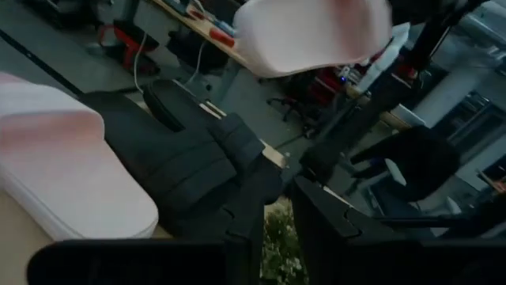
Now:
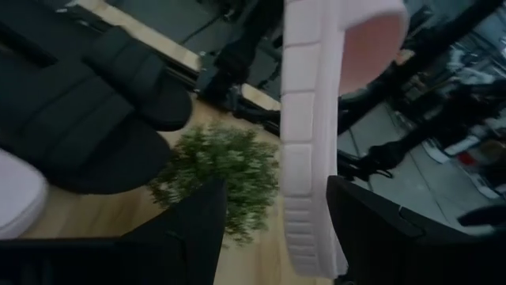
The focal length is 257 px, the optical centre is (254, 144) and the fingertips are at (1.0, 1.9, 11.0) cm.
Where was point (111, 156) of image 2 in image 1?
[209, 210]
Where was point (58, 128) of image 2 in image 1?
[179, 174]
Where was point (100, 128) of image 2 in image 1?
[209, 181]
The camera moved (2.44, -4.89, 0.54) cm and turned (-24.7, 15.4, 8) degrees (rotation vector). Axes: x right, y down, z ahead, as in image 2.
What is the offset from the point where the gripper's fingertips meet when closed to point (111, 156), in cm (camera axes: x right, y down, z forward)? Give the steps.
In image 1: (209, 210)
Lens distortion: small
Corrected for the turn = (209, 210) rotated by (24.7, -15.4, -8) degrees = (136, 109)
Disparity in y = 109 - 156 = -47 px
Pixels from centre = 109 - 144 = -35 px
Depth = (focal length · move down - pixels from centre · move ahead) / disparity = (257 · (-4.89) - (-35) · 0.54) / (-47) = (-1256.73 - (-18.9)) / (-47) = -1237.83 / (-47) = 26.3 cm
Right of the camera ≈ -14.8 cm
Down from the camera ≈ 1.2 cm
From the fingertips = (right, down, depth) - fingertips = (-14.8, 1.2, 26.3) - (1.0, 1.9, 11.0) = (-15.8, -0.7, 15.3) cm
Between the fingers? no
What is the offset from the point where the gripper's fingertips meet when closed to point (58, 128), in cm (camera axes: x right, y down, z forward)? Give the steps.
In image 1: (179, 174)
Lens distortion: small
Corrected for the turn = (179, 174) rotated by (24.7, -15.4, -8) degrees = (88, 74)
Disparity in y = 74 - 128 = -54 px
Pixels from centre = 74 - 144 = -70 px
Depth = (focal length · move down - pixels from centre · move ahead) / disparity = (257 · (-4.89) - (-70) · 0.54) / (-54) = (-1256.73 - (-37.8)) / (-54) = -1218.93 / (-54) = 22.6 cm
Right of the camera ≈ -17.5 cm
Down from the camera ≈ -1.4 cm
From the fingertips = (right, down, depth) - fingertips = (-17.5, -1.4, 22.6) - (1.0, 1.9, 11.0) = (-18.5, -3.3, 11.6) cm
Between the fingers? no
